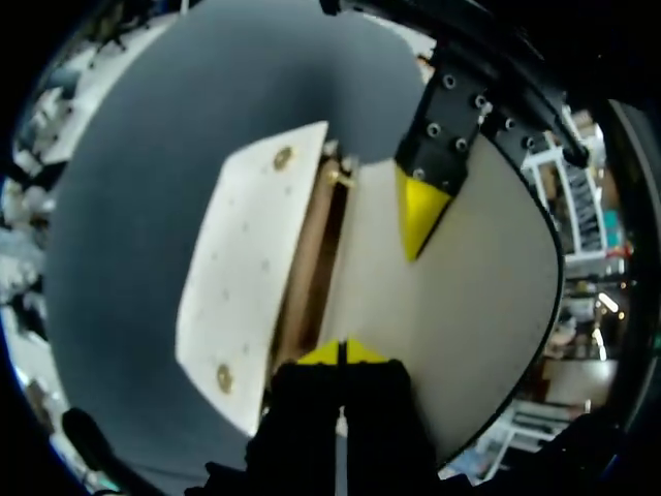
* **camera depth of pixel x=159, y=280:** 17 cm
* **point-to-point distance pixel x=463, y=299–pixel x=417, y=200:** 4 cm
* **pixel x=214, y=411/pixel x=417, y=200 closer to camera:** pixel x=417, y=200
